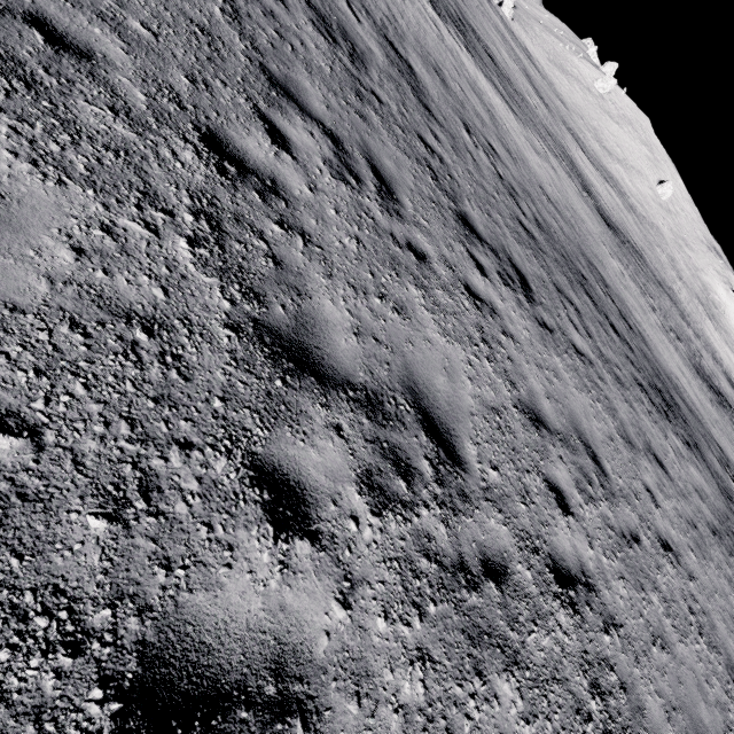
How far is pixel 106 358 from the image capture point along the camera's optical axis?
2.11 metres

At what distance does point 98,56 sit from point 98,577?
154 inches

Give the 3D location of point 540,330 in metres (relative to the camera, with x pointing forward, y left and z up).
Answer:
(7.48, -3.54, 0.74)

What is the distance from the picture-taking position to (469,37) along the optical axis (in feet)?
76.0

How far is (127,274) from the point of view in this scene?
7.91 feet

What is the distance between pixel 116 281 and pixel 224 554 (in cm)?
181

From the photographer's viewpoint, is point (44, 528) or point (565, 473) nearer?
point (44, 528)

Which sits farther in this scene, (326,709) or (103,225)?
(103,225)

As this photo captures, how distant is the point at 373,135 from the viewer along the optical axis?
20.6 ft

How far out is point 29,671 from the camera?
145cm

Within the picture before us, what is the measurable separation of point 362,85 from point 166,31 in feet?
14.0

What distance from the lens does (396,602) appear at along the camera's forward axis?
8.78 ft

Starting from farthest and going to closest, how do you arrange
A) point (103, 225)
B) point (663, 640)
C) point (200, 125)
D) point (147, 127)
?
1. point (663, 640)
2. point (200, 125)
3. point (147, 127)
4. point (103, 225)

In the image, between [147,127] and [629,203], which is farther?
[629,203]

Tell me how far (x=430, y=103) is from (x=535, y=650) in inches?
453

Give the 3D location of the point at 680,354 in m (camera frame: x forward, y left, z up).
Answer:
(21.33, -18.23, 0.70)

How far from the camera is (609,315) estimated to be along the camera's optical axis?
504 inches

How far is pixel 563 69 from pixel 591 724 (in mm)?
92160

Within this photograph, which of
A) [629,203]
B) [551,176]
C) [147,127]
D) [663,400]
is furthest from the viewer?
[629,203]

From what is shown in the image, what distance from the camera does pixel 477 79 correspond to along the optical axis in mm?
17297

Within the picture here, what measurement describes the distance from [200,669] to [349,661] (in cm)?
92

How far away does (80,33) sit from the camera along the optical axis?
303 cm

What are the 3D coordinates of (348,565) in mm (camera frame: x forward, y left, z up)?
(2549, 131, -1382)
